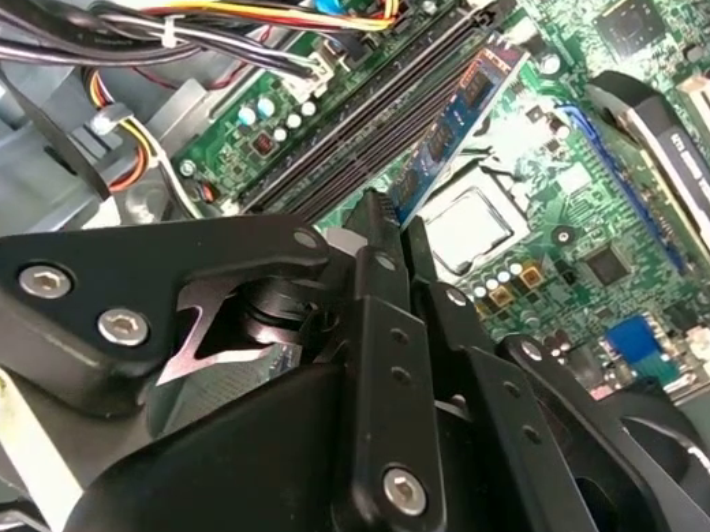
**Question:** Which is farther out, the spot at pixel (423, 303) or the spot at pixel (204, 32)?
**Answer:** The spot at pixel (204, 32) lies farther out.

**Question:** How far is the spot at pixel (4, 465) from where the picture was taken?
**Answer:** The camera is 82 mm from the spot at pixel (4, 465).

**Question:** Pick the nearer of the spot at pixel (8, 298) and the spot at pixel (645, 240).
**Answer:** Closer: the spot at pixel (8, 298)

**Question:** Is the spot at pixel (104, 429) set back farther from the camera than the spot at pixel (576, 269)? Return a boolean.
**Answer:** false

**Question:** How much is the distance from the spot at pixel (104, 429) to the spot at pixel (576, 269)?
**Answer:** roughly 260 mm

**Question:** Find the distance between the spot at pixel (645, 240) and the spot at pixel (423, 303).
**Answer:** I get 196 mm.

